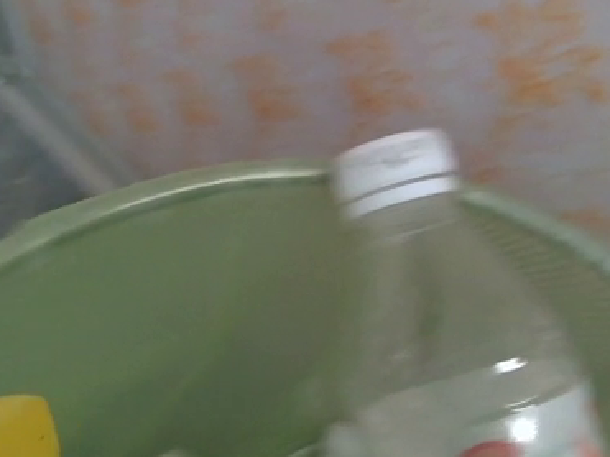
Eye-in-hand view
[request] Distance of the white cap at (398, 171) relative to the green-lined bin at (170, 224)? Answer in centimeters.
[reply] Around 7.0 centimeters, point to point.
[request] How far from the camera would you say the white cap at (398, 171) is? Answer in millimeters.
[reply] Maybe 165 millimeters.
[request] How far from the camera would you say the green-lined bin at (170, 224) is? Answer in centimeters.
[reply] Looks like 19.2 centimeters.
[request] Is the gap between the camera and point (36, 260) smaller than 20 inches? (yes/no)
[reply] Yes
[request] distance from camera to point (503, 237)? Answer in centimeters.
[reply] Its depth is about 19.7 centimeters.
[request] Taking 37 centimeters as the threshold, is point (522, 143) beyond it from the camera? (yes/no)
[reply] No
